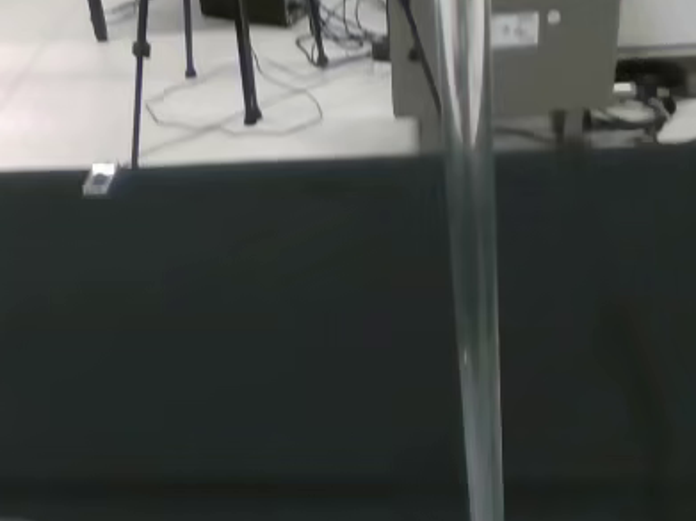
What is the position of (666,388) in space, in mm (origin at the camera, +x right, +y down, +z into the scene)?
(163, 66, 571)

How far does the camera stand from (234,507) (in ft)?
1.688

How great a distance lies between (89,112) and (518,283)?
220.6cm

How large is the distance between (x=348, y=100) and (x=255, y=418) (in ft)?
7.054

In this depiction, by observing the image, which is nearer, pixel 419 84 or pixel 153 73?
pixel 419 84

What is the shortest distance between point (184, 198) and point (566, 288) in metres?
0.283

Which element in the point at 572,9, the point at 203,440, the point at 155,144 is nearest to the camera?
the point at 203,440

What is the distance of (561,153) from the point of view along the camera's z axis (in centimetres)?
79.6

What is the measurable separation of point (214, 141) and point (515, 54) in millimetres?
722

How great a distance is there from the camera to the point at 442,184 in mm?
770

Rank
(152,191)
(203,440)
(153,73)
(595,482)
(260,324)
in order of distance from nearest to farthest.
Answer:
(595,482)
(203,440)
(260,324)
(152,191)
(153,73)

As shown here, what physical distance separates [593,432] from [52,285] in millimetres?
350

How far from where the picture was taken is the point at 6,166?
8.153 ft

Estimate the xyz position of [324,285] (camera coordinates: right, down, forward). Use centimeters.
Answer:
(-1.4, 1.5, 67.1)

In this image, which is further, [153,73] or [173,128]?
[153,73]

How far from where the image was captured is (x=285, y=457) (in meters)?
0.541

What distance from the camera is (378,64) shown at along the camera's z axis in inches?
111.43

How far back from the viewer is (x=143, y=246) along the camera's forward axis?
72.4 cm

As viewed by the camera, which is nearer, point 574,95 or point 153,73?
point 574,95

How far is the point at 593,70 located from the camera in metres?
2.251

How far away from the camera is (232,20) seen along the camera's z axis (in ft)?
10.358

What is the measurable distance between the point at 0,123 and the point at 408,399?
91.72 inches

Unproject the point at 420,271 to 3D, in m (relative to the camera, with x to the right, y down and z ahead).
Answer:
(0.045, 0.007, 0.678)
